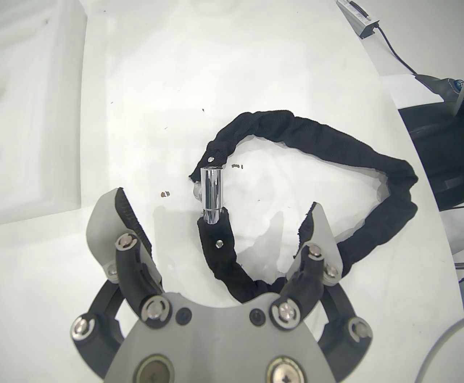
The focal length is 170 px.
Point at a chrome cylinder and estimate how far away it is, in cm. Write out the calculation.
Position in the image: (211, 174)
Edges: (211, 166), (212, 224)
Apparent size = sqrt((212 - 211)^2 + (224 - 166)^2) = 58 px
Real size ≈ 4.7 cm
Distance from the camera = focal length * real size / apparent size = 170 * 4.7 / 58 = 13.8 cm
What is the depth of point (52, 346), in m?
0.15
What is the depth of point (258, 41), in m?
0.21
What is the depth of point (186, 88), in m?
0.20
